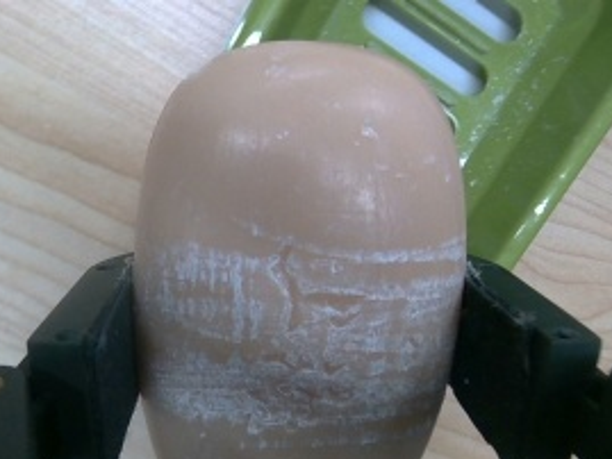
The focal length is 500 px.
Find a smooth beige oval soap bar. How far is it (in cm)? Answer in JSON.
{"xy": [299, 266], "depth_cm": 6.6}
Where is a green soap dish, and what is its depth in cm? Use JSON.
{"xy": [535, 71], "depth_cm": 13.9}
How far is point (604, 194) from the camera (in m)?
0.167
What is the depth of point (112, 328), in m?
0.072
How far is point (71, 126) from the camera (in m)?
0.147
